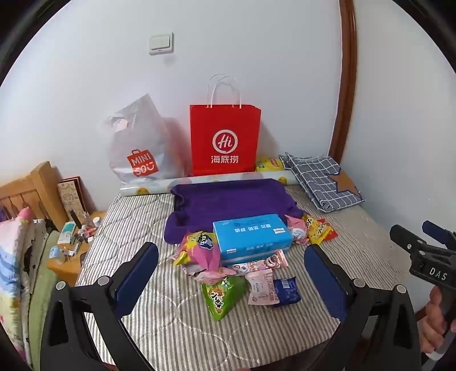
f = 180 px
Tell me the coordinates of the dark blue packet in the camera's frame of reference, where the axes are x right, y down, z forward, in metres.
Answer:
[0.101, 0.173, 0.283]
